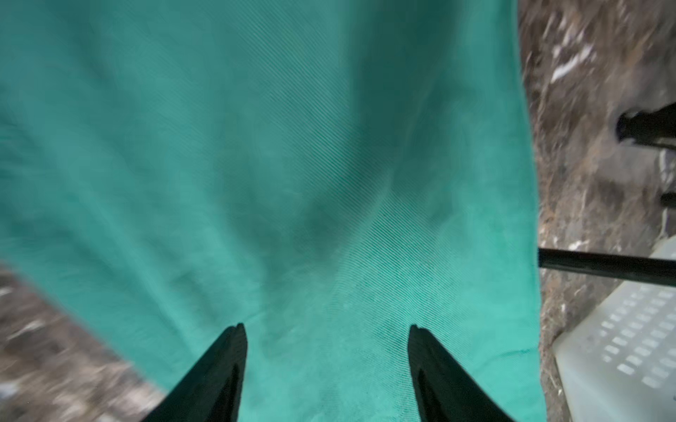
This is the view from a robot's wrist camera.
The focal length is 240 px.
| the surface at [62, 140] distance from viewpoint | 9.2 cm |
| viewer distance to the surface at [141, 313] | 11.7 cm |
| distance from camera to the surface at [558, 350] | 23.6 cm |
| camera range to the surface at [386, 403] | 18.2 cm |
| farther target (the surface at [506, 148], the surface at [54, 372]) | the surface at [506, 148] |
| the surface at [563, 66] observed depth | 16.5 cm |
